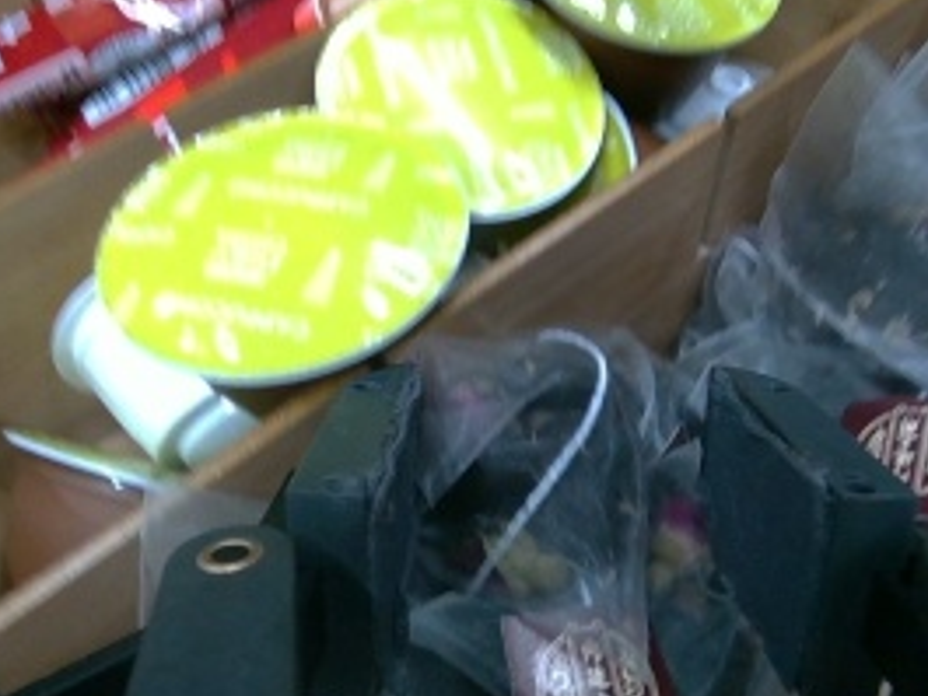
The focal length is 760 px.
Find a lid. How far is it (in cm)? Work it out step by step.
Position in the image: (281, 243)
Edges: (108, 305), (460, 188)
Span in the image = sqrt((460 - 108)**2 + (305 - 188)**2) = 371 px
Real span ~ 5.1 cm
Depth = focal length * real span / span in the image = 760 * 5.1 / 371 = 10.4 cm
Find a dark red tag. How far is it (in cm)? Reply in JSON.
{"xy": [926, 442], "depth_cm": 10.3}
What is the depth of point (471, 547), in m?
0.092
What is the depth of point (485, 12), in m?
0.145
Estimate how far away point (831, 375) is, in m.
0.118
